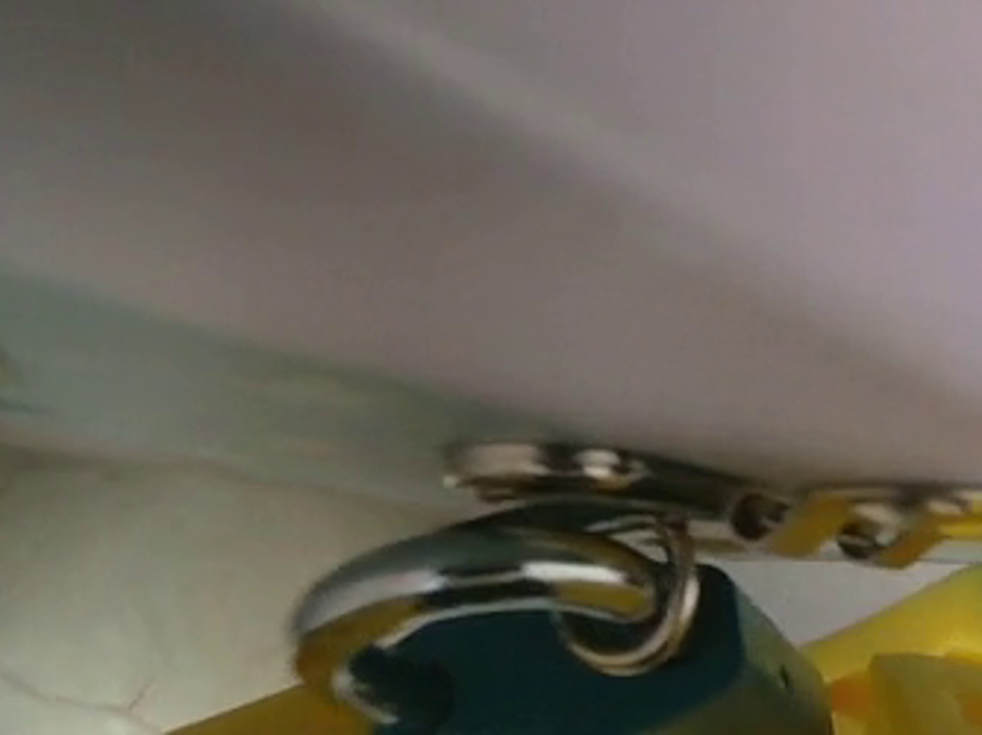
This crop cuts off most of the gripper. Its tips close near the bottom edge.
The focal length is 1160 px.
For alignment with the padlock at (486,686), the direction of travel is left.
